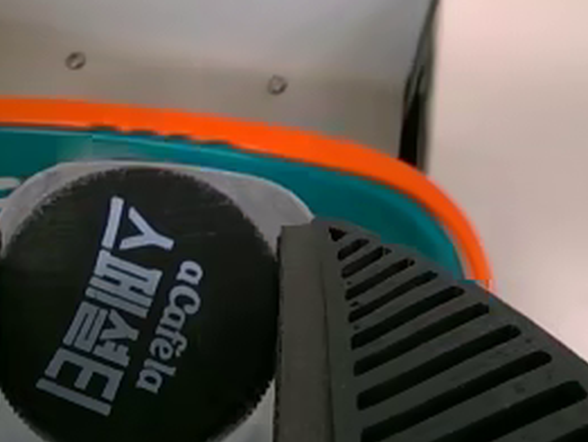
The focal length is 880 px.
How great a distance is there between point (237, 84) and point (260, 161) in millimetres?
222

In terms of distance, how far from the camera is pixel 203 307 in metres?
0.114

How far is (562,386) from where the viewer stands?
92mm

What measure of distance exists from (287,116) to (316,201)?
204 mm

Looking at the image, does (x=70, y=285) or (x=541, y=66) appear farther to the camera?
(x=541, y=66)

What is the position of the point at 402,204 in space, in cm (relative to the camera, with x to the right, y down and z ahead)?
(4.2, -0.7, 35.5)

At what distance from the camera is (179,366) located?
11.2 centimetres

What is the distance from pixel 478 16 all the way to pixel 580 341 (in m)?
0.162

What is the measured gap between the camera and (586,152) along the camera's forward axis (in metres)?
0.418

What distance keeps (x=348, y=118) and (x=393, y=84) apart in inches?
1.48

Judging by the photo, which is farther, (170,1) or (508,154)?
(170,1)

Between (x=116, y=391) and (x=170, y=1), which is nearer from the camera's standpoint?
(x=116, y=391)

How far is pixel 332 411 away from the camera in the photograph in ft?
0.291

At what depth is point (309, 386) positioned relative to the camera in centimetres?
9.2

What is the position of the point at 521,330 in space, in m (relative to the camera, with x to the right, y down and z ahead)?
(0.025, 0.012, 0.100)

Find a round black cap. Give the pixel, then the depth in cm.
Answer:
(136, 319), 11.2 cm

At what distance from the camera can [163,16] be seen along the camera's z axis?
0.549 meters

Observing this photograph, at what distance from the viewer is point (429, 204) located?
34.9cm
